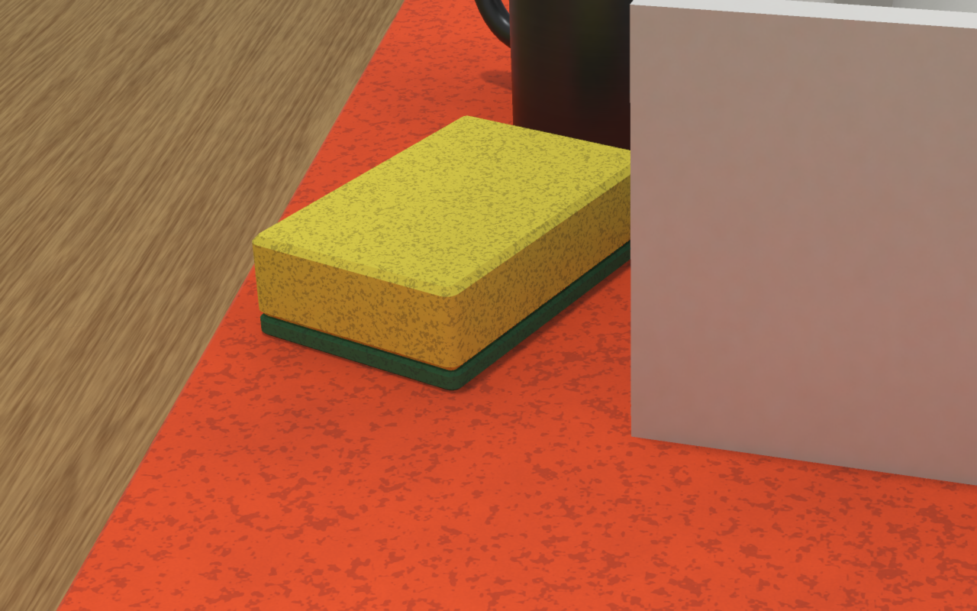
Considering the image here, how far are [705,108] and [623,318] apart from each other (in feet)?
0.398

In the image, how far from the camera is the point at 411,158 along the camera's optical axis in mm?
592

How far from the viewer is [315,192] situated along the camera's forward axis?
25.63 inches

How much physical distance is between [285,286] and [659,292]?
12.3 centimetres

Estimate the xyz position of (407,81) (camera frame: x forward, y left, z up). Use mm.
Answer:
(746, 32, 90)

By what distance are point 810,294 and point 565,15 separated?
8.49 inches

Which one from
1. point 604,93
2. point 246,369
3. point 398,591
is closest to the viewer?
point 398,591

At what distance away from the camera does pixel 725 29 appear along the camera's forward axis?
439 millimetres

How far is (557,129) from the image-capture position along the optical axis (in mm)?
669

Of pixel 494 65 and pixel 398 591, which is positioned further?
pixel 494 65

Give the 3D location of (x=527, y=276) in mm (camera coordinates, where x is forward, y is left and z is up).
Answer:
(540, -11, 9)

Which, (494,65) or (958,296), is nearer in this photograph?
(958,296)

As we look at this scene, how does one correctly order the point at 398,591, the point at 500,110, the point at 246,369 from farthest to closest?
the point at 500,110, the point at 246,369, the point at 398,591

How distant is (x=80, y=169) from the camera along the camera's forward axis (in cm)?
249.1

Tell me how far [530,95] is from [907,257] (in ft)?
0.812

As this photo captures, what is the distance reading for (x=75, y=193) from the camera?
95.33 inches

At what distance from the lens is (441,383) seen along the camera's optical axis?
52.3 cm

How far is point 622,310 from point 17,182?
2016mm

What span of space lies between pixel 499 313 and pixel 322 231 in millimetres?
59

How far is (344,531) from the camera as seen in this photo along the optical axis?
18.24 inches

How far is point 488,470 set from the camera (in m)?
0.486

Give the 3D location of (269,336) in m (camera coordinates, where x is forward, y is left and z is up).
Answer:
(0.557, 0.065, -0.009)
